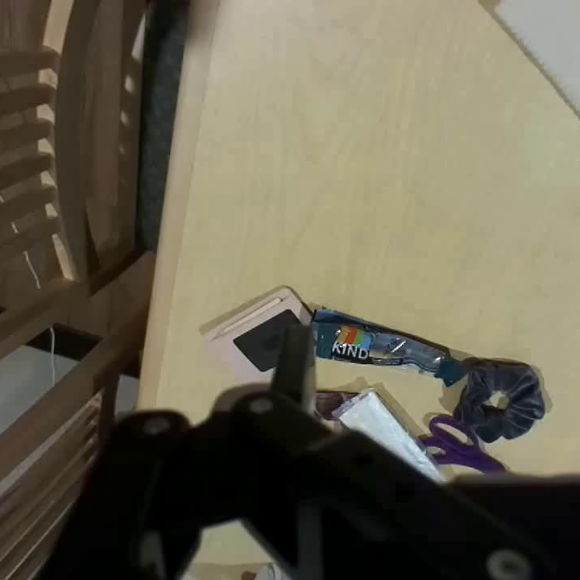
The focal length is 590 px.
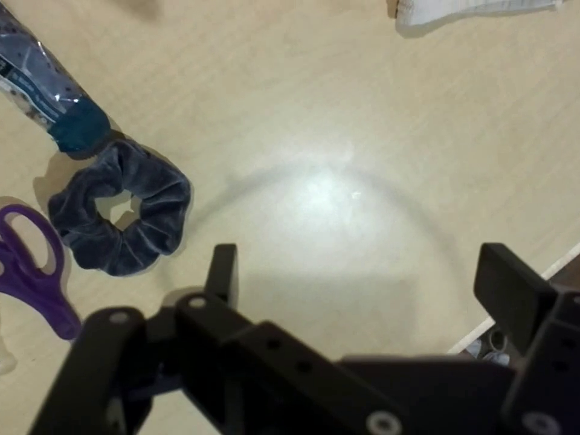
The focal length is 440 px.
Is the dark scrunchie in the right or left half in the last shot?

left

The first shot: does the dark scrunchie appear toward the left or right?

right

